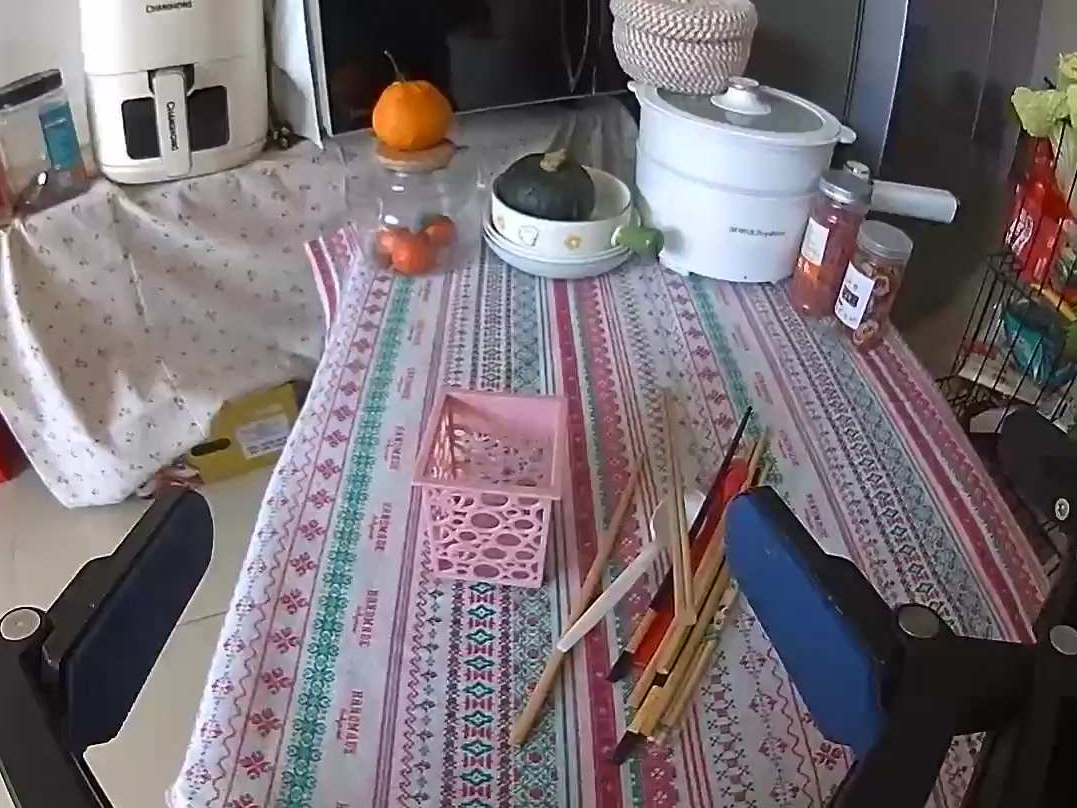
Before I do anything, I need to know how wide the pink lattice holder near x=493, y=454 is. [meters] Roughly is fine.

0.08

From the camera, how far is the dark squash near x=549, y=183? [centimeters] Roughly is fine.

62

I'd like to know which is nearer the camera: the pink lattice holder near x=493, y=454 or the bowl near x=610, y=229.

pink lattice holder

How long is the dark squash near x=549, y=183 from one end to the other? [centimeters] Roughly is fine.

11

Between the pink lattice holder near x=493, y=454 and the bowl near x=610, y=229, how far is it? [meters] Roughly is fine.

0.31

